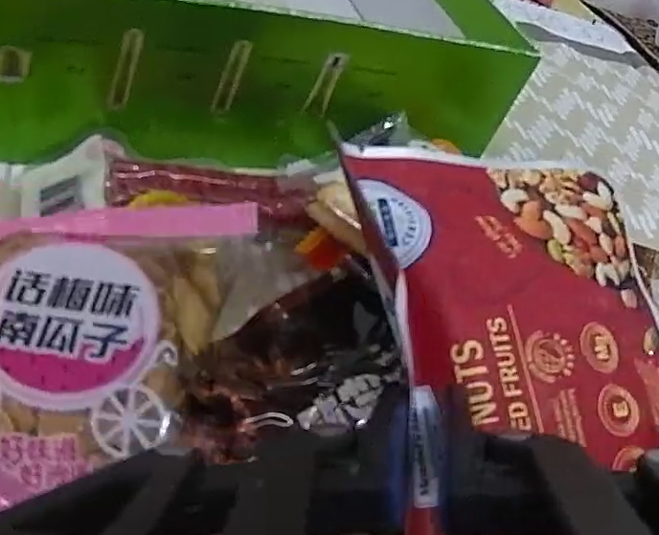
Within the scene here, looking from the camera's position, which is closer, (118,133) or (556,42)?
(118,133)

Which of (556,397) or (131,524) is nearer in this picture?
(131,524)

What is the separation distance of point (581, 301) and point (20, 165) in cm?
18.9

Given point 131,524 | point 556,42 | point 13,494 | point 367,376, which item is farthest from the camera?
point 556,42

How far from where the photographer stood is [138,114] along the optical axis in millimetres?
233

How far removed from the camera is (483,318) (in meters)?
0.178

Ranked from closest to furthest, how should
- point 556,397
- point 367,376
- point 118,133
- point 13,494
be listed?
point 13,494 → point 556,397 → point 367,376 → point 118,133

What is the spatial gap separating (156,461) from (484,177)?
0.467ft

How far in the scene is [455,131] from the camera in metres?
0.295

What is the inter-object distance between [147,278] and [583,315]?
117 mm

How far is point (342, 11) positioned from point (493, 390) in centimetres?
29.2

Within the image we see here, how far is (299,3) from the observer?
1.273ft

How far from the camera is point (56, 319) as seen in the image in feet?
0.491

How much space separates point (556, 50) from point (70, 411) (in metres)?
0.456

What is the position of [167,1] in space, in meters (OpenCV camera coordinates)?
(-0.051, -0.079, 0.202)

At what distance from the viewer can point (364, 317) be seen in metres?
0.217

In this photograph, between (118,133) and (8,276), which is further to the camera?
(118,133)

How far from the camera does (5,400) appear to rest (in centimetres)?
14.3

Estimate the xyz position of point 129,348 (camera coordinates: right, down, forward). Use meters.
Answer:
(-0.043, 0.017, 0.148)

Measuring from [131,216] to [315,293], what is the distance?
7.1 cm

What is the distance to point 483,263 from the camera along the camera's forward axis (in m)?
0.187

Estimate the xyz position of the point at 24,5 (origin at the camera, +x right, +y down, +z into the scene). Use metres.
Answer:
(-0.092, -0.073, 0.185)

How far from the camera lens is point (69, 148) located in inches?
9.17
